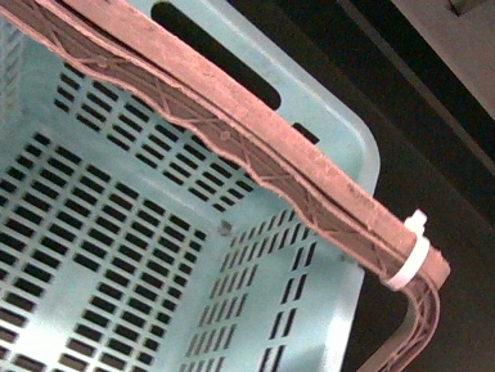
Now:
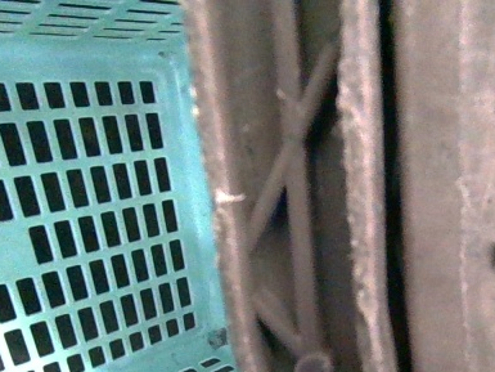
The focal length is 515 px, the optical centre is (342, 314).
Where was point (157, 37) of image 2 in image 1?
hidden
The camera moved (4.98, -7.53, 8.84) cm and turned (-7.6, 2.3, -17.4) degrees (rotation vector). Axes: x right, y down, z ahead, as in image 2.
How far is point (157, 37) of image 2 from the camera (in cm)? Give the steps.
Match in image 1: hidden, so can't triangulate
Estimated depth ≈ 26.4 cm
